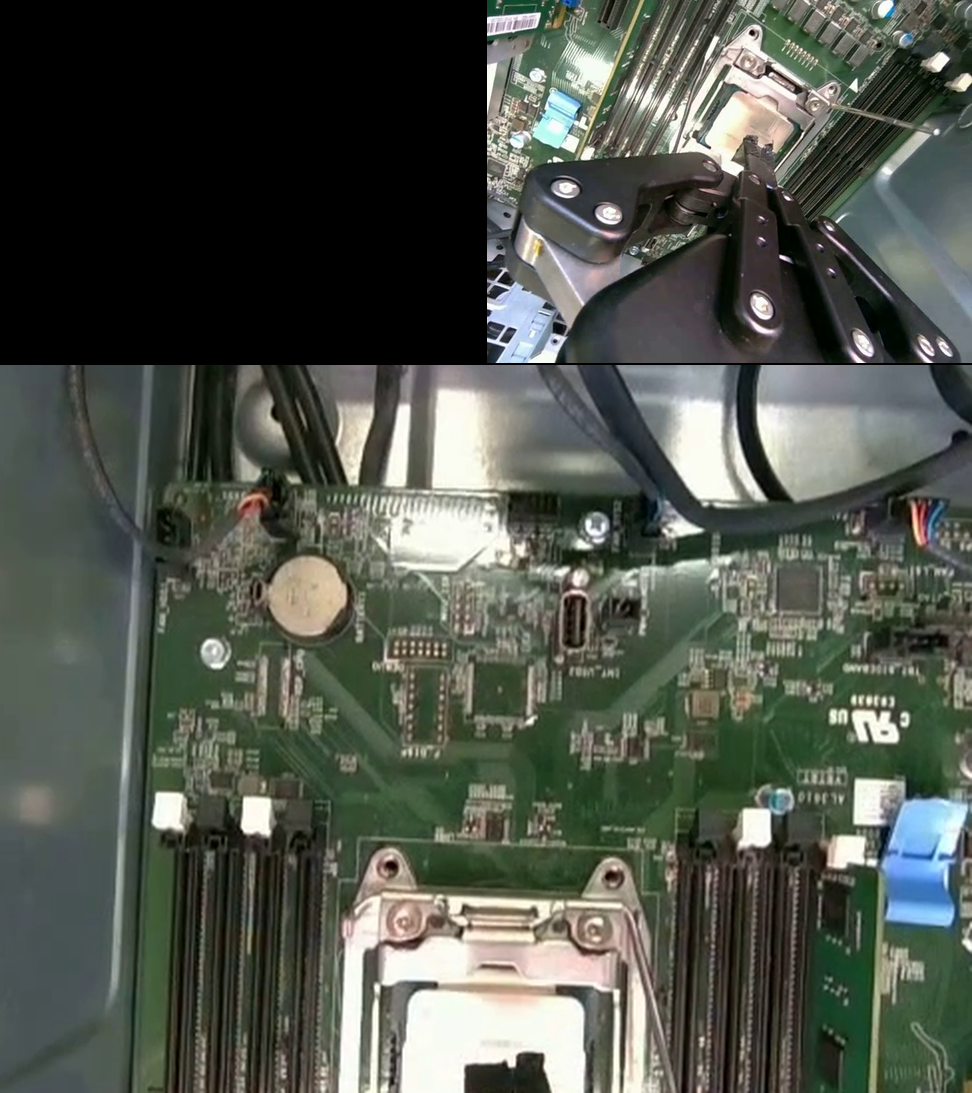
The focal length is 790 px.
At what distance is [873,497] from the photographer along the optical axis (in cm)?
19.5

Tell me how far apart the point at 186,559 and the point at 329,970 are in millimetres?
105

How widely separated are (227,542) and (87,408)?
45mm

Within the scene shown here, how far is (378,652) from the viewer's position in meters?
0.200

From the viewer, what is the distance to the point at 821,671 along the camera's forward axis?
202mm

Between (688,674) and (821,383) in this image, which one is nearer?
(688,674)

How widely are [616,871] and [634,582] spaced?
73 mm

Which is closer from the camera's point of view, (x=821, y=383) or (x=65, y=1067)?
(x=65, y=1067)

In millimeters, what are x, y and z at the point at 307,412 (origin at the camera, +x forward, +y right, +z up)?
(215, -48, 85)

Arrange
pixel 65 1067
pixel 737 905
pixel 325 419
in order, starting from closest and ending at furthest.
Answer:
pixel 65 1067
pixel 737 905
pixel 325 419

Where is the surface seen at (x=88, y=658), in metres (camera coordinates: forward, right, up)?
(0.173, -0.088, 0.016)

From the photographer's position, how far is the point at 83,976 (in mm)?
171

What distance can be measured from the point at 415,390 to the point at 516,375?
0.092ft

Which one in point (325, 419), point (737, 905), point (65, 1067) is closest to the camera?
point (65, 1067)

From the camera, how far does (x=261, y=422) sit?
22.0 centimetres

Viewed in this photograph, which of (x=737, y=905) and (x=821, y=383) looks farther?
(x=821, y=383)

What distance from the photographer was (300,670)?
19.9 cm

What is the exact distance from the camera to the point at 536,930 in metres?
0.189

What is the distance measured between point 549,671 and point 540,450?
6.4 centimetres

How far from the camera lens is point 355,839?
0.196 meters

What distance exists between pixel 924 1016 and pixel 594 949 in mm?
86

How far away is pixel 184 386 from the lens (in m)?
0.218

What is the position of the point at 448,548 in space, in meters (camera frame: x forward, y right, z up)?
(0.202, -0.009, 0.045)
